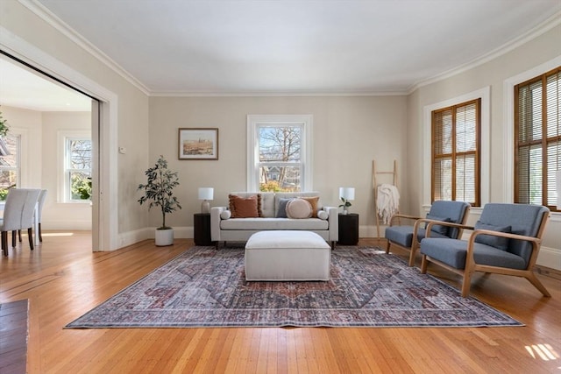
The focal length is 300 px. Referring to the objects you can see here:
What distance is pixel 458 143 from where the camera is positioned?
4930 mm

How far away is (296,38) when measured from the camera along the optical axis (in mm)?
3863

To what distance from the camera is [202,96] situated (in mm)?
5996

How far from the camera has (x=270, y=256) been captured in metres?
3.04

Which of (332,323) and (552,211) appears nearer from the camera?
(332,323)

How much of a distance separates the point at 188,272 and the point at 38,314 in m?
1.41

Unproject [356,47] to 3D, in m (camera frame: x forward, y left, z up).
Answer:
(4.13, -1.03, 1.89)

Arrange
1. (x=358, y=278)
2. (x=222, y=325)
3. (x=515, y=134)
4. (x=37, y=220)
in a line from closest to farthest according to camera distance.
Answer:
(x=222, y=325) → (x=358, y=278) → (x=515, y=134) → (x=37, y=220)

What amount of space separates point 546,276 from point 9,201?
707 cm

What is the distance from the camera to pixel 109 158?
465cm

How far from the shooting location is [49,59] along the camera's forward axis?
3.38 m

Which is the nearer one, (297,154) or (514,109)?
(514,109)

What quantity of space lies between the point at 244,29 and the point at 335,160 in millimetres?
3102

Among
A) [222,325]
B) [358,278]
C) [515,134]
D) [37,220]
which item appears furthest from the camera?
[37,220]

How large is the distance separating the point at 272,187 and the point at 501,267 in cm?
405

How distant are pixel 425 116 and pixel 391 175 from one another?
1225 millimetres

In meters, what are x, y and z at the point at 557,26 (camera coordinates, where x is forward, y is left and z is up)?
(3.42, -3.10, 1.80)

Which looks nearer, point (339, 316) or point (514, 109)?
point (339, 316)

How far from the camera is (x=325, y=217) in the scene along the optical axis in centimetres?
494

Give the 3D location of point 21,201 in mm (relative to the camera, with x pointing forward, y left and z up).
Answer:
(4734, 4023, -218)

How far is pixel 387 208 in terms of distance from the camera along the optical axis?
5719 mm

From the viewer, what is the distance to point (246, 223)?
489cm

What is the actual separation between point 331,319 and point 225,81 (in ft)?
14.6
